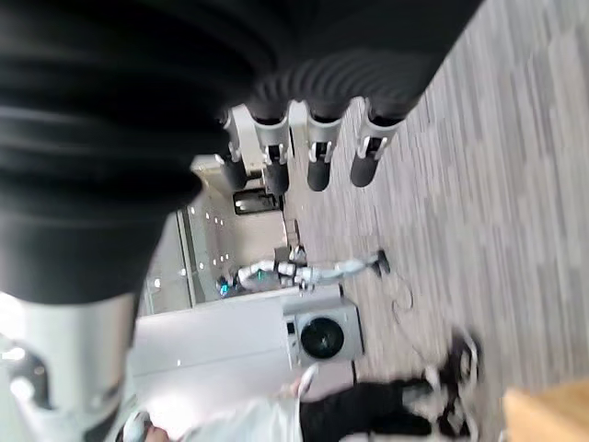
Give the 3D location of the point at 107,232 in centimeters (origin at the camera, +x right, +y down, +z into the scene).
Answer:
(-4.0, -0.1, 6.6)

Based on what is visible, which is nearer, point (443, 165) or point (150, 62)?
point (150, 62)

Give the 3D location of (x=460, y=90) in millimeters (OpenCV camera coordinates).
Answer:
(596, -480, 967)

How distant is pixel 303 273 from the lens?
1.66 m

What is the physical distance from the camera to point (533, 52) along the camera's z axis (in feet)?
2.32

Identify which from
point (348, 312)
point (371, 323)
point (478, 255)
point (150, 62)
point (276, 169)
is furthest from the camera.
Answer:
point (348, 312)

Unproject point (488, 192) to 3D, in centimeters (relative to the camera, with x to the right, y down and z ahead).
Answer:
(65.2, -13.4, 91.8)

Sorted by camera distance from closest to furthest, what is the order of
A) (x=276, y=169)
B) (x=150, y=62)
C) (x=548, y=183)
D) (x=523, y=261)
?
1. (x=150, y=62)
2. (x=276, y=169)
3. (x=548, y=183)
4. (x=523, y=261)

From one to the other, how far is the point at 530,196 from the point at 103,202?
1.02 m

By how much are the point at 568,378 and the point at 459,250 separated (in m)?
0.47

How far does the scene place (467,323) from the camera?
1.10 m

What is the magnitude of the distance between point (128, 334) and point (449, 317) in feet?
4.49

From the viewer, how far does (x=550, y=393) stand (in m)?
0.48

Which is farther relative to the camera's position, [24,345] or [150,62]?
[24,345]

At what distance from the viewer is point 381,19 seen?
64mm

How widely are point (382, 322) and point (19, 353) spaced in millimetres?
2007

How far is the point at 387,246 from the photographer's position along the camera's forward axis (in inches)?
64.47

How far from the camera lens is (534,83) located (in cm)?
71.8

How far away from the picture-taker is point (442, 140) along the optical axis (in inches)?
42.88

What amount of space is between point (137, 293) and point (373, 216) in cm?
180.1

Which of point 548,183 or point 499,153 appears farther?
point 499,153

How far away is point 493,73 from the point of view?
83.0 centimetres

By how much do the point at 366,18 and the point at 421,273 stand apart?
145.3cm
